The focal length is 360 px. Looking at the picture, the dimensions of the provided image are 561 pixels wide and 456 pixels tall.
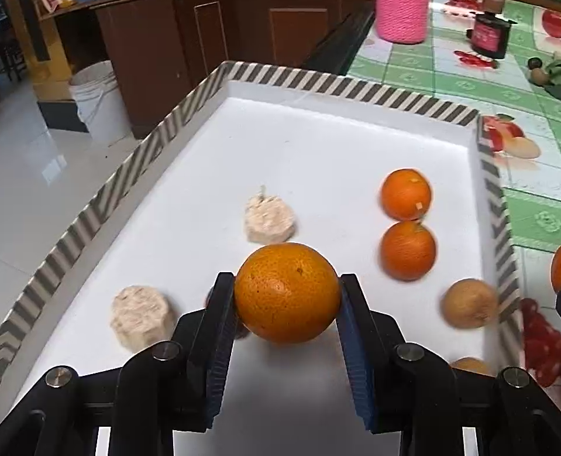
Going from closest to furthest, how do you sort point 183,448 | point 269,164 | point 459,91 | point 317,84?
1. point 183,448
2. point 269,164
3. point 317,84
4. point 459,91

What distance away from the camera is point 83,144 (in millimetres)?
1745

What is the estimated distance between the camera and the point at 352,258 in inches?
7.90

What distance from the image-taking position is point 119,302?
0.518 feet

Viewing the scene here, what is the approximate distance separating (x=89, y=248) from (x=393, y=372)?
0.17 metres

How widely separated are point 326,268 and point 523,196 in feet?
0.71

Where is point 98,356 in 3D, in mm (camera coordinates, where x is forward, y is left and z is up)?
(159, 92, -67)

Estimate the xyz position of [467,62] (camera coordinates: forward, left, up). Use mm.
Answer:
(399, -252, 216)

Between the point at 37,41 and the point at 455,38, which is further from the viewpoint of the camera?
the point at 37,41

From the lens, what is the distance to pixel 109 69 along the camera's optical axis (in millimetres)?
1575

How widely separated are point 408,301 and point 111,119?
1.81 metres

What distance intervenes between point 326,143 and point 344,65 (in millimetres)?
176

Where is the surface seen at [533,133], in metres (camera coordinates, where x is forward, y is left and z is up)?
(0.286, -0.252, 0.089)

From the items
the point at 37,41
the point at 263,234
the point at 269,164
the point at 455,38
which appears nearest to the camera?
the point at 263,234

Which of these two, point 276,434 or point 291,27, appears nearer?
point 276,434

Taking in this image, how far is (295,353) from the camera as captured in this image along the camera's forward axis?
165mm

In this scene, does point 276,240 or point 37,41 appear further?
point 37,41

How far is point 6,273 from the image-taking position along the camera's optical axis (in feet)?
3.87

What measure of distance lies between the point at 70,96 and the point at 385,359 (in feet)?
7.01

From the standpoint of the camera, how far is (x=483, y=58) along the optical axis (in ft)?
1.35

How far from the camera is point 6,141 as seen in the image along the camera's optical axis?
6.322ft

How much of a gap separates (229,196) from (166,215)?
0.04 m

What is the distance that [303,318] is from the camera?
0.337ft
